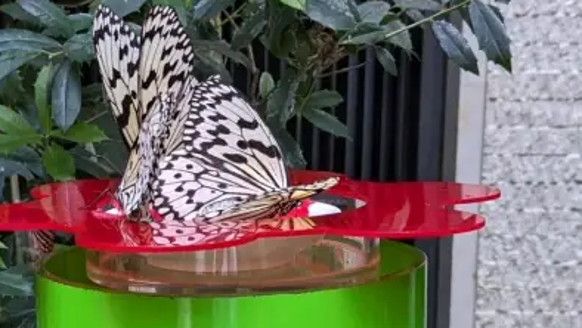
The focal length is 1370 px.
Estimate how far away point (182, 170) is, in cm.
48.7
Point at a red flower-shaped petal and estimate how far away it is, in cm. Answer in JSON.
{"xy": [186, 237], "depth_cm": 45.2}
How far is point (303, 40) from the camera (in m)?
0.68
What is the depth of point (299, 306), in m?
0.47
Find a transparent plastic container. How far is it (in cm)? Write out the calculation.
Position in the image: (241, 266)
Opposite edges: (87, 275), (377, 254)
Apparent span = √((377 - 87)² + (275 - 254)²) = 291 px
Actual span ≈ 10.7 cm
Depth = focal length · actual span / apparent span = 1370 · 10.7 / 291 = 50.4 cm
